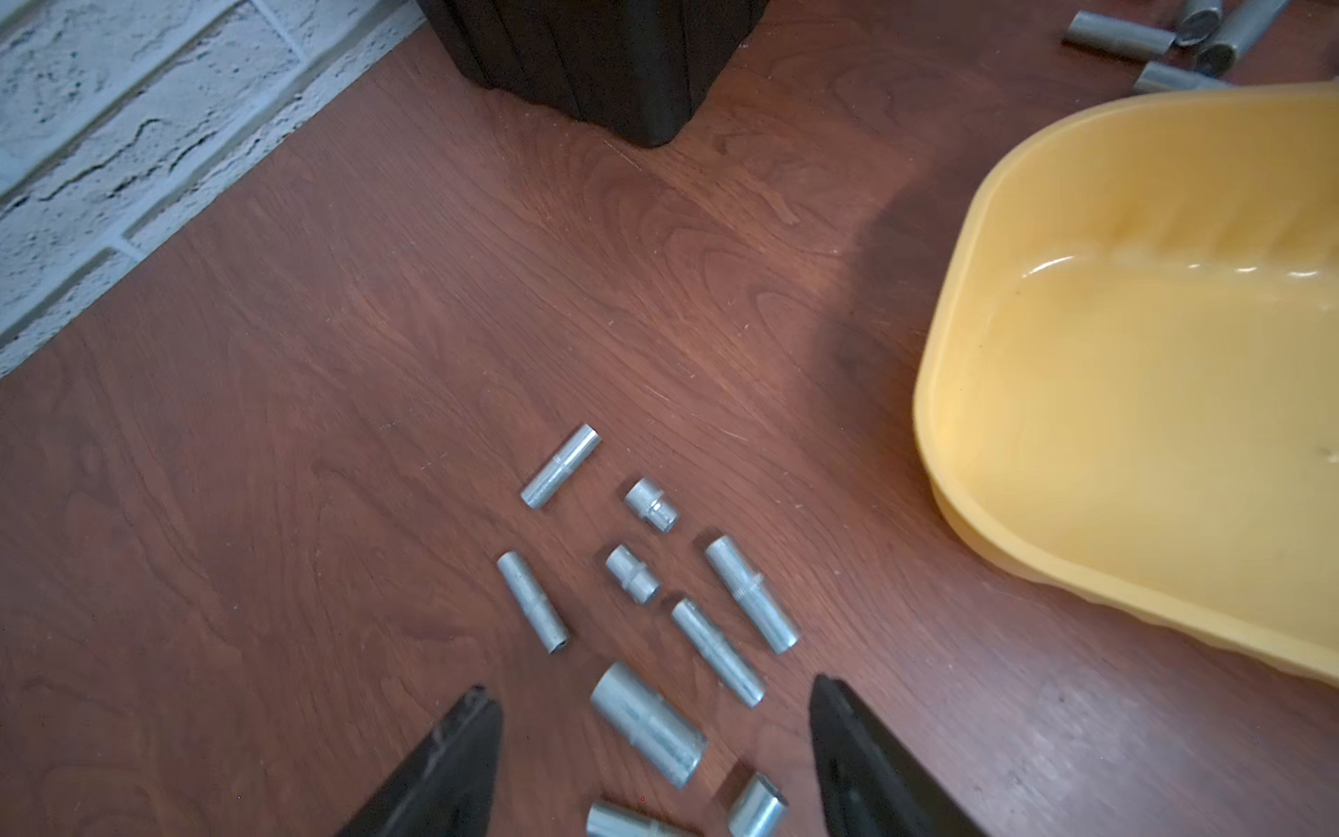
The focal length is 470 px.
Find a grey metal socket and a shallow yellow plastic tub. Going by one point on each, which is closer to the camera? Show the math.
Grey metal socket: at (579, 446), depth ~ 23.1 cm
Shallow yellow plastic tub: at (1127, 388), depth ~ 19.8 cm
Compare the depths: 19.8 < 23.1
Closer to the camera: shallow yellow plastic tub
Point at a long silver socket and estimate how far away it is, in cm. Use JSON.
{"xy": [667, 739], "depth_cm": 18.0}
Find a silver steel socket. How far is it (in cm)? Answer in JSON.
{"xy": [699, 629], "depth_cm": 19.5}
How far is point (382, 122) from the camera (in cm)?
35.9
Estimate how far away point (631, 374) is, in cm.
24.8
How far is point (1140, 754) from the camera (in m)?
0.164
